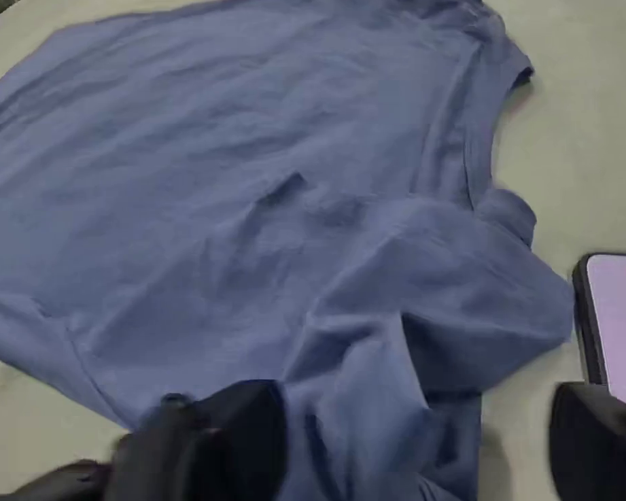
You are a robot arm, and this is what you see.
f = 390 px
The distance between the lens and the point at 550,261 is 16.4 cm.
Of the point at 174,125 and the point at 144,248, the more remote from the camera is the point at 174,125.
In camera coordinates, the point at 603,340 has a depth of 13.0 cm.
